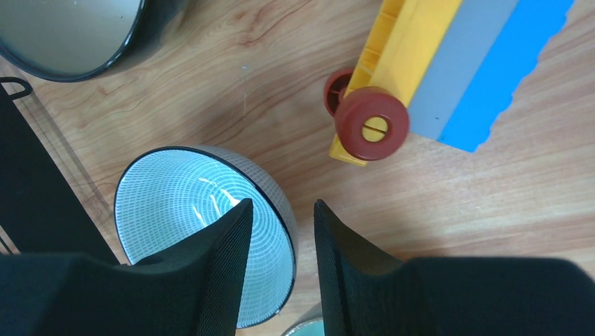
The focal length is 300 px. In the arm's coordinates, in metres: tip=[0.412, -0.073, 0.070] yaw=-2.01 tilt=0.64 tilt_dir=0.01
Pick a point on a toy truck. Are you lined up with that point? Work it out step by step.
Toy truck: at (428, 70)
Spot straight below the gripper: (282, 206)
Offset right in the image ≈ 0.059 m
Offset up in the image ≈ 0.064 m
Image right, in the arm's axes = (cos(yaw), sin(yaw)) = (cos(-2.01), sin(-2.01)) = (-0.425, -0.905)
Image up, in the arm's axes = (-sin(yaw), cos(yaw)) = (0.905, -0.425)
Move = offset right * image right + offset up * image up = 0.059 * (-0.425, -0.905) + 0.064 * (0.905, -0.425) = (0.033, -0.081) m
New position = tip + move = (0.412, -0.073) + (0.033, -0.081) = (0.445, -0.154) m
Length of the move = sqrt(0.033^2 + (-0.081)^2) = 0.087 m
Lined up (within 0.02 m)? 0.087 >= 0.02, so no
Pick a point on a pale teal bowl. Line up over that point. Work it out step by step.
Pale teal bowl: at (168, 203)
Spot straight below the gripper: (282, 206)
Offset right in the image ≈ -0.083 m
Offset up in the image ≈ -0.017 m
Image right, in the arm's axes = (cos(yaw), sin(yaw)) = (cos(-2.01), sin(-2.01)) = (-0.425, -0.905)
Image up, in the arm's axes = (-sin(yaw), cos(yaw)) = (0.905, -0.425)
Move = offset right * image right + offset up * image up = -0.083 * (-0.425, -0.905) + (-0.017) * (0.905, -0.425) = (0.020, 0.082) m
New position = tip + move = (0.412, -0.073) + (0.020, 0.082) = (0.432, 0.009) m
Length of the move = sqrt(0.020^2 + 0.082^2) = 0.084 m
Already lined up (within 0.02 m)? 0.084 >= 0.02, so no
